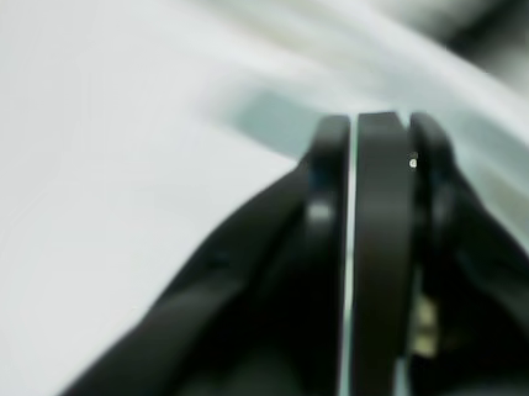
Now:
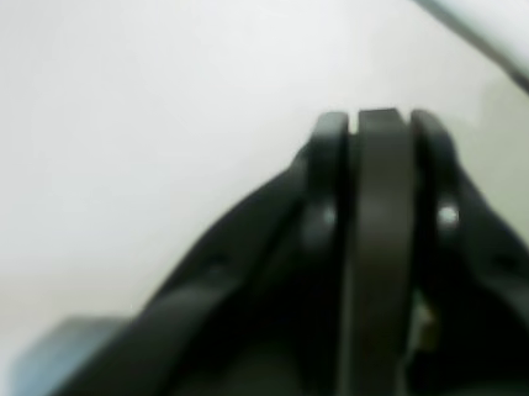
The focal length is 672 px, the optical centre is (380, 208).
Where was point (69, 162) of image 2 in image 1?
[150, 200]
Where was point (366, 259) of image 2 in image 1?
moved
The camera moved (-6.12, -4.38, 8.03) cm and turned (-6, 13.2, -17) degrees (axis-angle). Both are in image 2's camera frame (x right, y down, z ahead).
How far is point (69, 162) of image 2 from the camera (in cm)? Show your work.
Same point in image 1: (150, 200)
Lens distortion: small
Without the rotation = (150, 200) rotated by (6, -13.2, 17) degrees = (-18, 24)
Shift in y = 24 - 162 = -138 px
Pixels from centre = 24 - 208 = -184 px
Depth = (focal length · move down - pixels from centre · move ahead) / shift = (672 · (-4.38) - (-184) · 8.03) / (-138) = (-2943.36 - (-1477.52)) / (-138) = -1465.84 / (-138) = 10.6 cm
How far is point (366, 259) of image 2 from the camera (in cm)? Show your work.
Same point in image 1: it moved, so can't triangulate
Depth ≈ 9.5 cm
